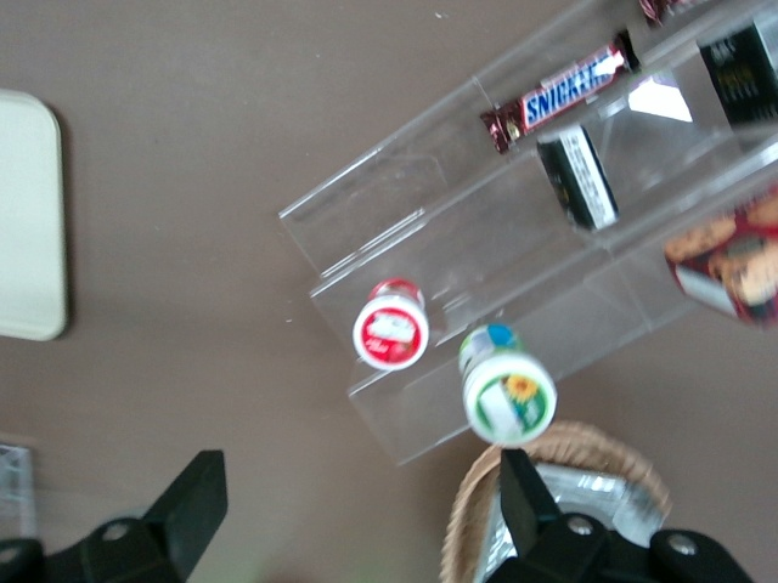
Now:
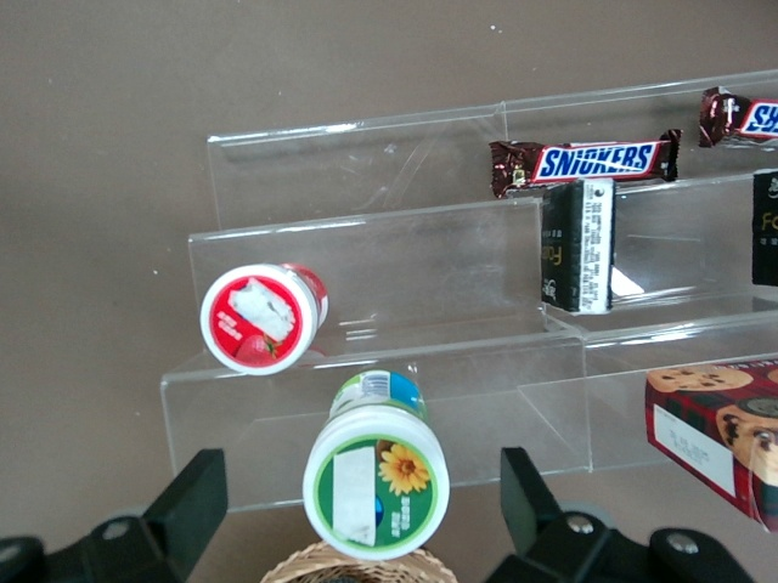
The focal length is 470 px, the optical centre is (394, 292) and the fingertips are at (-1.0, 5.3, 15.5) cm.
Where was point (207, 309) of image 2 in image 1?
[358, 342]
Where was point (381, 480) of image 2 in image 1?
[510, 400]
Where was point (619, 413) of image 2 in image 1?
[656, 279]
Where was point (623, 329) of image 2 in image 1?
[632, 228]
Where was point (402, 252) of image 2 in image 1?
[455, 234]
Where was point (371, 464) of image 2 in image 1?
[500, 393]
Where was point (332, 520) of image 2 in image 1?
[493, 431]
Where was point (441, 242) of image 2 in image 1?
[479, 214]
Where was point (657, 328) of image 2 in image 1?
[658, 216]
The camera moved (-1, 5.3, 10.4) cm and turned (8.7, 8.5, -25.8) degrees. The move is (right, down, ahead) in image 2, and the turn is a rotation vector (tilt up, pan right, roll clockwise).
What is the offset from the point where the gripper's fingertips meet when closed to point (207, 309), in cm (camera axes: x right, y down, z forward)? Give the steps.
Same point in image 1: (358, 342)
Lens distortion: small
Corrected for the turn = (358, 342) rotated by (-8.7, -8.5, 25.8) degrees = (251, 378)
Parallax in y = 378 - 309 = 69 px
Pixels from centre = 378 - 292 = 86 px
Depth = (focal length * move down - pixels from centre * move ahead) / parallax = (470 * 5.3 - 86 * 10.4) / 69 = (2491 - 894.4) / 69 = 1596.6 / 69 = 23.1 cm
Right of the camera = (x - centre x) * depth / focal length = (207 - 394) * 23.1 / 470 = -9.2 cm
Down from the camera = (y - centre y) * depth / focal length = (309 - 292) * 23.1 / 470 = 0.8 cm
Offset = (right, down, depth) - fingertips = (-9.2, 0.8, 23.1) - (-1.0, 5.3, 15.5) = (-8.2, -4.5, 7.6) cm
Would the fingertips close on that exact spot? no
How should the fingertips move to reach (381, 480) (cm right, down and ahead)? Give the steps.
Same point in image 1: (510, 400)
Lens distortion: small
Corrected for the turn = (510, 400) rotated by (-8.7, -8.5, 25.8) degrees = (368, 500)
Parallax in y = 500 - 480 = 20 px
Pixels from centre = 500 - 292 = 208 px
Depth = (focal length * move down - pixels from centre * move ahead) / parallax = (470 * 5.3 - 208 * 10.4) / 20 = (2491 - 2163.2) / 20 = 327.8 / 20 = 16.4 cm
Right of the camera = (x - centre x) * depth / focal length = (381 - 394) * 16.4 / 470 = -0.5 cm
Down from the camera = (y - centre y) * depth / focal length = (480 - 292) * 16.4 / 470 = 6.6 cm
Offset = (right, down, depth) - fingertips = (-0.5, 6.6, 16.4) - (-1.0, 5.3, 15.5) = (0.5, 1.3, 0.9) cm
Would the fingertips close on that exact spot? maybe
